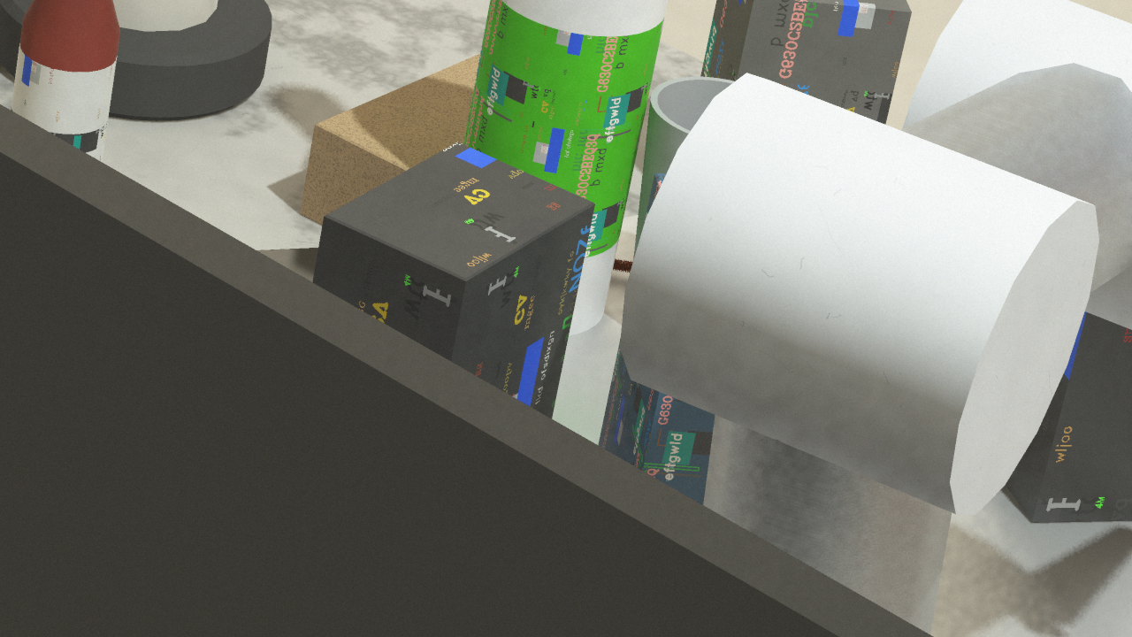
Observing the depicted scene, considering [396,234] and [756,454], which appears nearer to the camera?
[756,454]

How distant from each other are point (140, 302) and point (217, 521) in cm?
6.2

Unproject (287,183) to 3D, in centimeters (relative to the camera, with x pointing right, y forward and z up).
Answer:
(-12.9, 217.6, 6.2)

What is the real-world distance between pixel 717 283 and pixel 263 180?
835mm

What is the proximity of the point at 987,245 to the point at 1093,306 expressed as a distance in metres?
0.28

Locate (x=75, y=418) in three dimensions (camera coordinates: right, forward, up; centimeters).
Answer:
(-13.4, 128.1, -2.7)

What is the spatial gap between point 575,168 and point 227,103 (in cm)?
24.5

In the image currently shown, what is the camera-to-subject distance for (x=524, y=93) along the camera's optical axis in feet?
6.66

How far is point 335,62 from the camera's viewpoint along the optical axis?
2296mm

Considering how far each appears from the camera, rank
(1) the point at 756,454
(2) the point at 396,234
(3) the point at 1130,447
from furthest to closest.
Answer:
(3) the point at 1130,447, (2) the point at 396,234, (1) the point at 756,454

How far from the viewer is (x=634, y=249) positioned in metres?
2.17

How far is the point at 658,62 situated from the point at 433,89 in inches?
8.37

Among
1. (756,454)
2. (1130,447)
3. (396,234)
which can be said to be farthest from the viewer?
(1130,447)

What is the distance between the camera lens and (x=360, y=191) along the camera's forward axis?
2.12 m

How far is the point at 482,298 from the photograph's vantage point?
1792 millimetres

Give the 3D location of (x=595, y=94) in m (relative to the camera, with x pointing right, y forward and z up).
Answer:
(0.013, 2.028, 0.097)

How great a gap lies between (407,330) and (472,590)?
23.54 inches

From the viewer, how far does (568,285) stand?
185.6cm

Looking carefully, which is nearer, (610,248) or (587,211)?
(587,211)

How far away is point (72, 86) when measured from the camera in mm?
2078

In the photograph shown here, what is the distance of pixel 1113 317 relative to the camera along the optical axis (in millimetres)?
1612

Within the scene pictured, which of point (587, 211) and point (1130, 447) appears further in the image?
point (1130, 447)

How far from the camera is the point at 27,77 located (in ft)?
6.83
